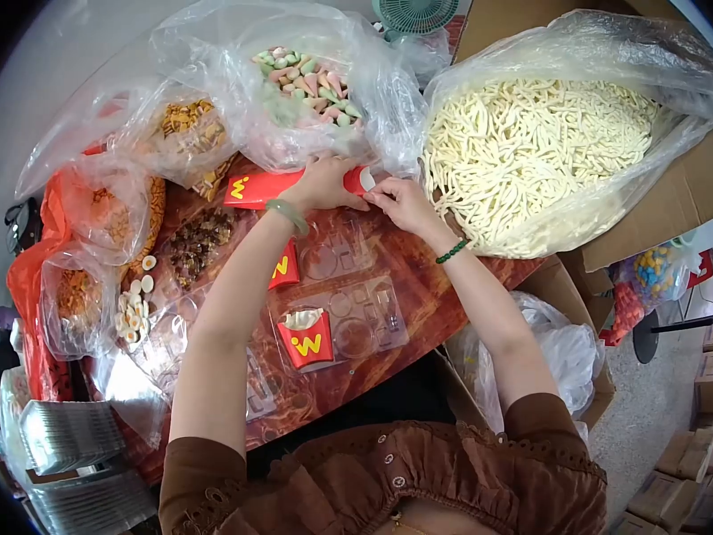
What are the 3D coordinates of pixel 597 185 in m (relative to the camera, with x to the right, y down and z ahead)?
(0.328, -0.117, 0.252)

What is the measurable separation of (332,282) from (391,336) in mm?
127

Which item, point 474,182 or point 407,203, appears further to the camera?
point 474,182

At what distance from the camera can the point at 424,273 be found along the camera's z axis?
447 mm

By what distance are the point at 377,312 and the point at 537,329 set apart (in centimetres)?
64.5

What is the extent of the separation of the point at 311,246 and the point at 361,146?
0.212m

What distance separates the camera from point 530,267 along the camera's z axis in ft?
1.479

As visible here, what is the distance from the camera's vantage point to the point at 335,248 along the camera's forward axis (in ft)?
1.446

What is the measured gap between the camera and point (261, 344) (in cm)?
41.9

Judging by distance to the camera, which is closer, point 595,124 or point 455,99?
point 595,124

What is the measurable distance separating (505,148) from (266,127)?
416mm

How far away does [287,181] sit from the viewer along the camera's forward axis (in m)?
0.495

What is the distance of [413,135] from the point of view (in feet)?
1.269

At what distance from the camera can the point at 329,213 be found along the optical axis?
18.01 inches

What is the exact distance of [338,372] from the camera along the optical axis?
1.337ft

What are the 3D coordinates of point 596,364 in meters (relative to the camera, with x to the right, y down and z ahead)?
(0.776, 0.314, 0.587)

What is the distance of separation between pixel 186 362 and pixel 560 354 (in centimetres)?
86.8

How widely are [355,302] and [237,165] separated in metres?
0.375

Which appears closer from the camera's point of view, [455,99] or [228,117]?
[228,117]

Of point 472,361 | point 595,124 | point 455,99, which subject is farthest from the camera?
point 472,361

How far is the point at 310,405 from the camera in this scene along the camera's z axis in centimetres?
39.5

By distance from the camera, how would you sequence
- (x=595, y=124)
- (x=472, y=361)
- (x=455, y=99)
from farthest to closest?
(x=472, y=361)
(x=455, y=99)
(x=595, y=124)

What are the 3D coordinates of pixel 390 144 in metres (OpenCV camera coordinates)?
(0.054, -0.205, 0.420)
